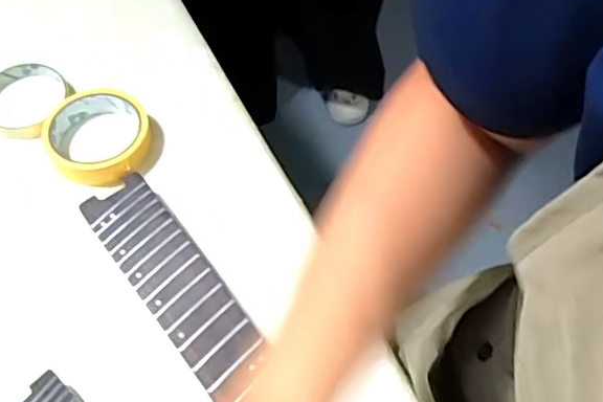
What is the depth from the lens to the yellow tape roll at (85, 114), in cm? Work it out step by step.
Edge pixels: (40, 138), (153, 138)
Actual span parallel to the image plane ≈ 9.9 cm
Apparent span = 153 − 40 = 113 px
Focal length ≈ 610 px
Depth = focal length × actual span / apparent span = 610 × 9.9 / 113 = 53.4 cm
